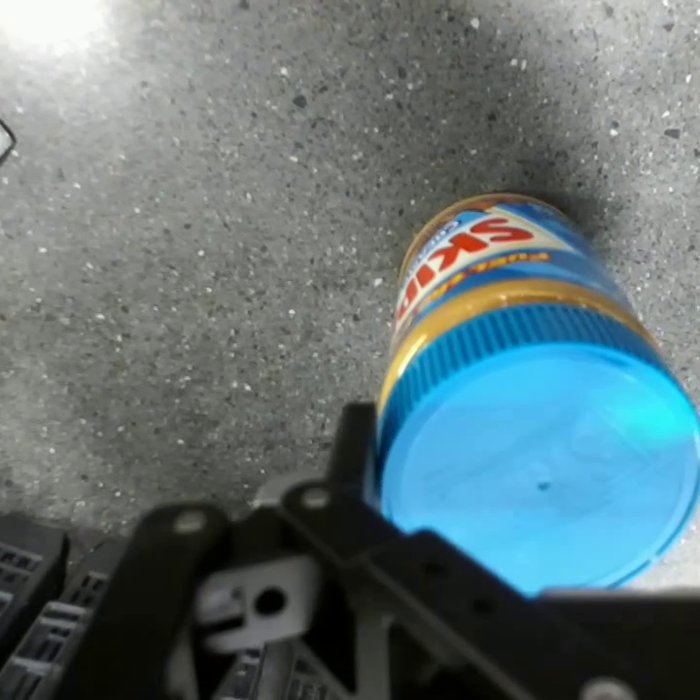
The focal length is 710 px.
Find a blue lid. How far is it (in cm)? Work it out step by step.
Pixel: (542, 438)
Opposite edges: (405, 370), (688, 518)
Size in the image = sqrt((688 - 405)**2 + (518 - 370)**2) = 319 px
Physical size ~ 6.9 cm
Distance = focal length * physical size / size in the image = 710 * 6.9 / 319 = 15.4 cm
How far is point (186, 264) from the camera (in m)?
0.27
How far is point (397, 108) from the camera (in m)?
0.25
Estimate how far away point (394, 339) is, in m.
0.18
